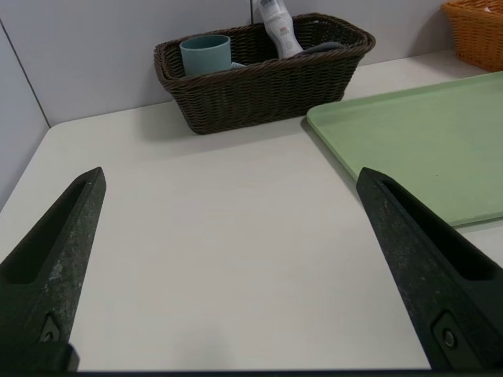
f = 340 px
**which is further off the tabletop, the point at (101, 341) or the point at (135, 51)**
Of the point at (101, 341) and the point at (135, 51), the point at (135, 51) is higher.

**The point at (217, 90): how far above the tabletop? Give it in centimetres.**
Measured up from the tabletop, the point at (217, 90) is at 7.5 centimeters.

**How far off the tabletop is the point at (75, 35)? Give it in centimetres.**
Measured up from the tabletop, the point at (75, 35) is at 14.1 centimeters.

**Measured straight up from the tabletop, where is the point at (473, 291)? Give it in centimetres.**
The point at (473, 291) is 17.9 centimeters above the tabletop.

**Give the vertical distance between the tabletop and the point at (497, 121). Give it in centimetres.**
Relative to the tabletop, the height of the point at (497, 121) is 0.0 centimeters.

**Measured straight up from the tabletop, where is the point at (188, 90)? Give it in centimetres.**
Measured up from the tabletop, the point at (188, 90) is at 8.5 centimeters.

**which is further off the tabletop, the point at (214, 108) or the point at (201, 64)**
Of the point at (214, 108) and the point at (201, 64), the point at (201, 64) is higher.

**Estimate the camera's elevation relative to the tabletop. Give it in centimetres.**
The lens's height over the tabletop is 24.6 centimeters.

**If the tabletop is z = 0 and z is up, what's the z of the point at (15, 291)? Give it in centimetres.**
Relative to the tabletop, the height of the point at (15, 291) is 19.3 centimeters.

